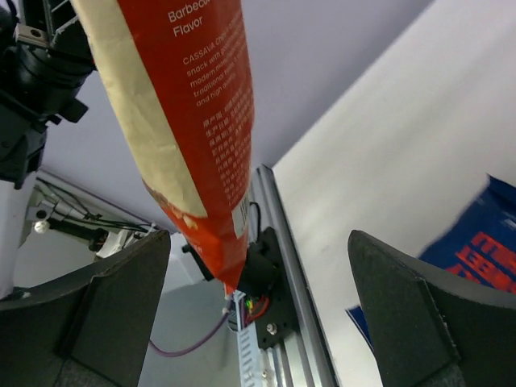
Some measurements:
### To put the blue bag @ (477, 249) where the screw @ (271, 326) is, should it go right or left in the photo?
left

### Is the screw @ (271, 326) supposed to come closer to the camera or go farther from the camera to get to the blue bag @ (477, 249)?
closer

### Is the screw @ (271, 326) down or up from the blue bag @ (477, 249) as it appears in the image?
down

